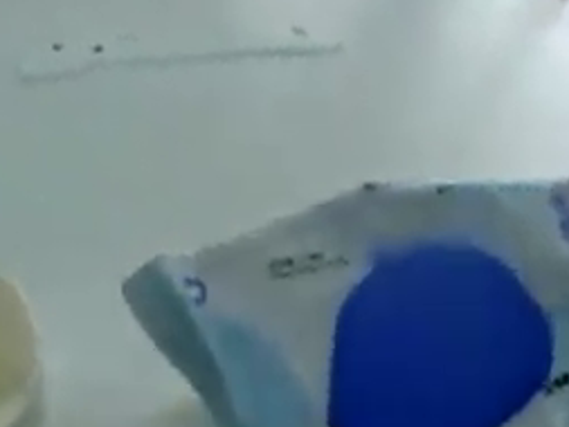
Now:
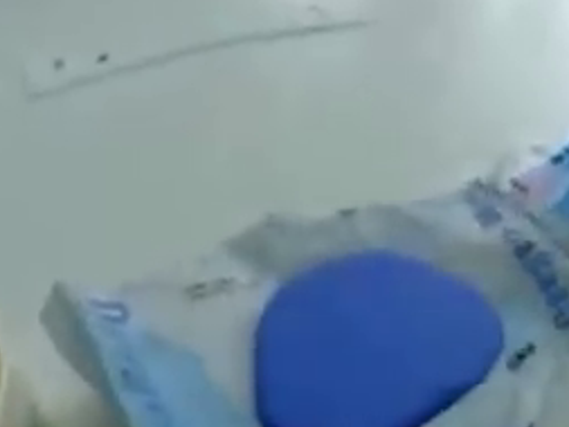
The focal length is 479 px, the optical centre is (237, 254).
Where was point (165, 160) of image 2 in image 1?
[153, 161]
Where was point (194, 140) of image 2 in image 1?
[181, 146]
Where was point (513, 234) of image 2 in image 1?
moved
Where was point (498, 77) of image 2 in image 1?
[463, 124]
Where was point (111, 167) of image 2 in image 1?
[102, 160]
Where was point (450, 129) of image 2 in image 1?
[412, 169]
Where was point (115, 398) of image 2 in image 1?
moved
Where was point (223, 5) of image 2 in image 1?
[220, 11]
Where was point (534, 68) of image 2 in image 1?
[499, 119]
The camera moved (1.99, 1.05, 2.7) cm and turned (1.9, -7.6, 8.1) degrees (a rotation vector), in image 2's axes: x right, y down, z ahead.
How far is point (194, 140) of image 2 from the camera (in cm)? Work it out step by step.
Match in image 1: (181, 146)
Lens distortion: small
Corrected for the turn = (181, 146) rotated by (-1.9, 7.6, -8.1) degrees = (231, 168)
Disparity in x = 231 - 194 = 37 px
Pixels from centre = 231 - 237 = -6 px
Depth = (focal length * move right - pixels from centre * move ahead) / disparity = (479 * 1.99 - (-6) * 2.7) / 37 = (953.21 - (-16.2)) / 37 = 969.41 / 37 = 26.2 cm
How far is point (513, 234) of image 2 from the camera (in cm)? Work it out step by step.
Match in image 1: it moved, so can't triangulate
Estimated depth ~ 20.0 cm
